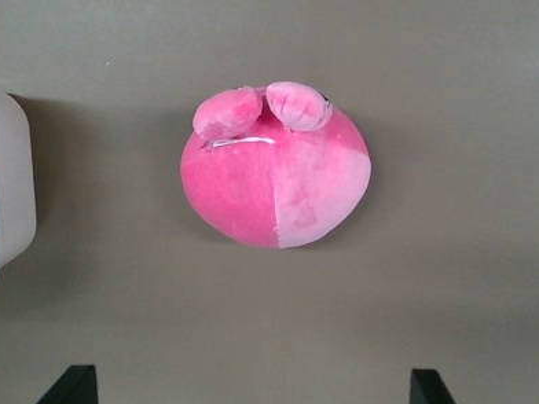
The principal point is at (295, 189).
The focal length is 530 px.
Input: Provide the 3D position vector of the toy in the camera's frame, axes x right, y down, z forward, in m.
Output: (-0.017, -0.016, 0.467)
